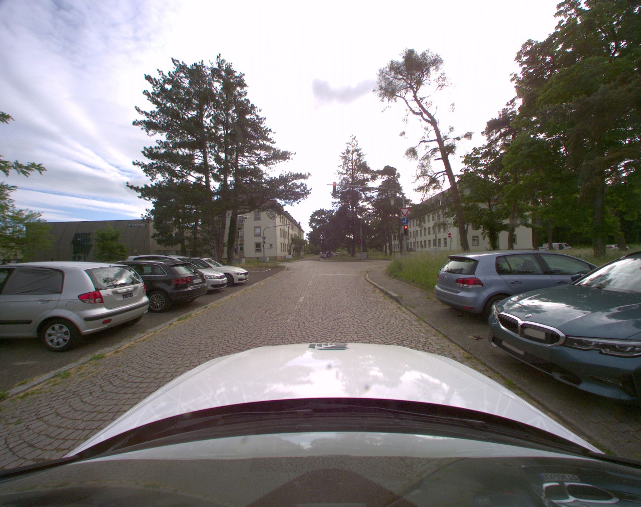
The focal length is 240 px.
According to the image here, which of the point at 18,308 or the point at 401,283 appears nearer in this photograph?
the point at 18,308

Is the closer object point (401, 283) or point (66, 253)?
point (401, 283)

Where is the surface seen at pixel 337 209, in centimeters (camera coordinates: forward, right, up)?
(4977, 254, 882)

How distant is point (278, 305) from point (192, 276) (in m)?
2.83

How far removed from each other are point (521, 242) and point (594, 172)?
192 ft

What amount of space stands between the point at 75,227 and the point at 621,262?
3080 inches

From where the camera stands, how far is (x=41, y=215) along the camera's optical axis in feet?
107

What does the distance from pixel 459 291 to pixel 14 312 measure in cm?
816

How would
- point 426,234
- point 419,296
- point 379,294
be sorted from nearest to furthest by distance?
point 419,296 → point 379,294 → point 426,234

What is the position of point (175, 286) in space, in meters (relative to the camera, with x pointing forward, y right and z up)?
(6.78, -4.24, -0.97)

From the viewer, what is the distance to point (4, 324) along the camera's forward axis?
4089 millimetres

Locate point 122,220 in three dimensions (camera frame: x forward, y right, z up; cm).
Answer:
(5344, -4516, 692)

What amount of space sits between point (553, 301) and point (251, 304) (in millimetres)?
6786

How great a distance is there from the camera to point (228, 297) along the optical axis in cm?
928

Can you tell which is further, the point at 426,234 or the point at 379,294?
the point at 426,234

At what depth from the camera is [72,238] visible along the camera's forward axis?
53.4 meters

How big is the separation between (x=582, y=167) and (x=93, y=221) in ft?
246

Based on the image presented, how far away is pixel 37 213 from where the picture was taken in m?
31.7

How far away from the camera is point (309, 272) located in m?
18.5

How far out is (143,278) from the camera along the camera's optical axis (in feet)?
18.1

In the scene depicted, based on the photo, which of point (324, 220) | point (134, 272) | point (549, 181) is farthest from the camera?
point (324, 220)

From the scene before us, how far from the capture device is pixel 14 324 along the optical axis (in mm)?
4040

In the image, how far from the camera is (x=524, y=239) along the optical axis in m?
52.8
